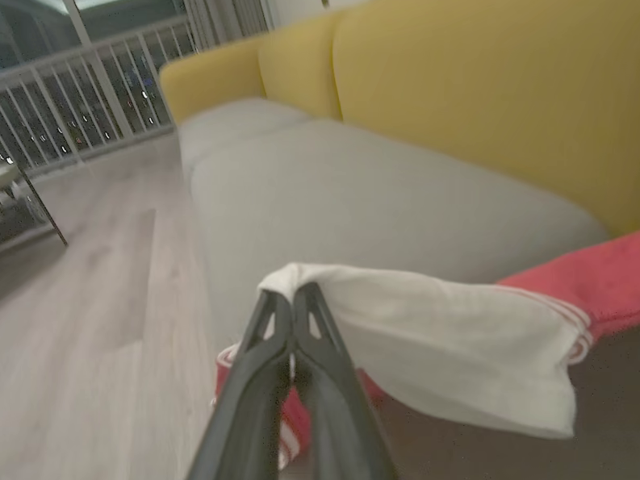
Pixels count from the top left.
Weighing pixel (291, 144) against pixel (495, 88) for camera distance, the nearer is pixel (495, 88).
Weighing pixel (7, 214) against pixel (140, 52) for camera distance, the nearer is pixel (7, 214).
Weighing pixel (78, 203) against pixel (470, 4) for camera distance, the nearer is pixel (470, 4).
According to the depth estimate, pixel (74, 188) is 10.0 feet from the camera.
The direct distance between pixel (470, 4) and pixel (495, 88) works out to 0.6 feet.
